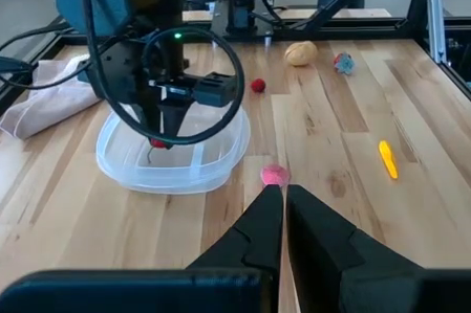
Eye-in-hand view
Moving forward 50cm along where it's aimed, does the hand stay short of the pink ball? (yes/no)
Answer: no
